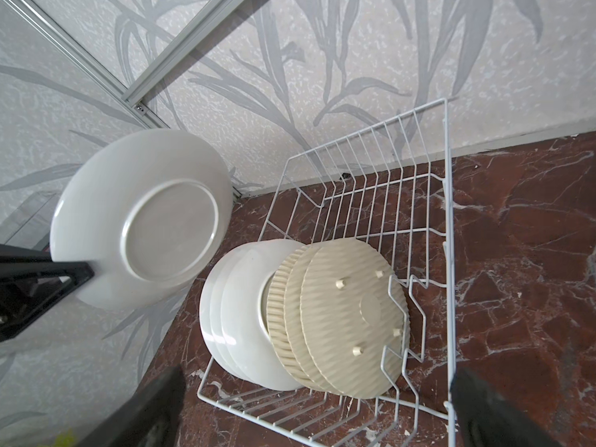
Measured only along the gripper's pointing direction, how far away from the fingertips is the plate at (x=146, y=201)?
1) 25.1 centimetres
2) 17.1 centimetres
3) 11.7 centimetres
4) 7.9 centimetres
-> 2) 17.1 centimetres
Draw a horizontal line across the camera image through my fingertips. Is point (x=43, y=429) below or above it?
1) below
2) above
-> 1) below
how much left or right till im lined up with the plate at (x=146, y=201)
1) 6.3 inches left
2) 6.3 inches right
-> 1) 6.3 inches left
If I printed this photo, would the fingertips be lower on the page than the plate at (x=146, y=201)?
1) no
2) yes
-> 2) yes
